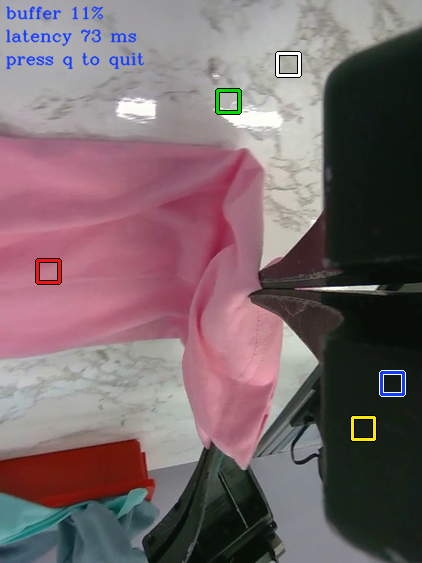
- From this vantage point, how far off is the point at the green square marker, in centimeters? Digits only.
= 19.7
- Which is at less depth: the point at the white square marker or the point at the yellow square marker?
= point at the yellow square marker
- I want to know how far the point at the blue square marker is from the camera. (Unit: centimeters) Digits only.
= 3.0
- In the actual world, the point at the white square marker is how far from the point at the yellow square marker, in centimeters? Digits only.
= 20.9
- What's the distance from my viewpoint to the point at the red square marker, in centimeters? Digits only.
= 24.8
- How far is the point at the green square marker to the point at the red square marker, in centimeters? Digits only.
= 16.8
